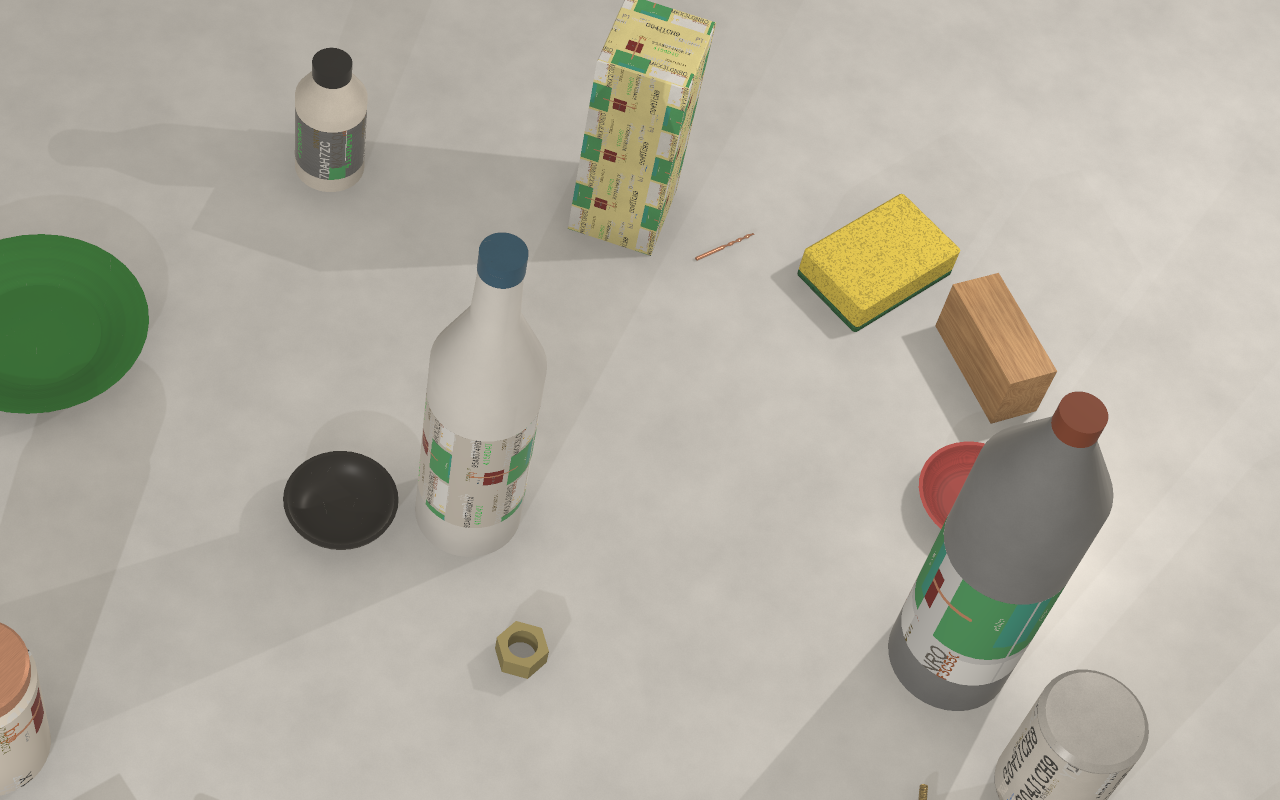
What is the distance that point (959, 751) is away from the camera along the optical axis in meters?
1.456

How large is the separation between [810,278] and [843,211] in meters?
0.088

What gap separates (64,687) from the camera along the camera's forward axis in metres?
1.391

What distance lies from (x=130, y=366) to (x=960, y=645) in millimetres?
621

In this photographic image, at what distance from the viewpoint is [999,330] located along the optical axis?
1602 millimetres

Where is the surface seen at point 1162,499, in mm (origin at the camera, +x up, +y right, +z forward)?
(-76, 398, 1601)

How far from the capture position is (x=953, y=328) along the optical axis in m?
1.638

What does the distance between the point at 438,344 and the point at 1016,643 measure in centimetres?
43.1

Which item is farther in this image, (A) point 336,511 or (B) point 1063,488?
(A) point 336,511

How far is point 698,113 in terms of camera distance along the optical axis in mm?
1759

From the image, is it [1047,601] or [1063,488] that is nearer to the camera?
[1063,488]

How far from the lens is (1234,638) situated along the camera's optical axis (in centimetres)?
154.0

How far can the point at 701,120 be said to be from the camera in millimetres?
1755

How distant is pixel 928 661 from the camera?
56.57 inches

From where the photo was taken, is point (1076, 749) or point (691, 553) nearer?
point (1076, 749)

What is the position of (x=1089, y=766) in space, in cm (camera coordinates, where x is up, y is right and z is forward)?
(-23.4, 28.7, 134.1)

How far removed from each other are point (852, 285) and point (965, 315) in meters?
0.090
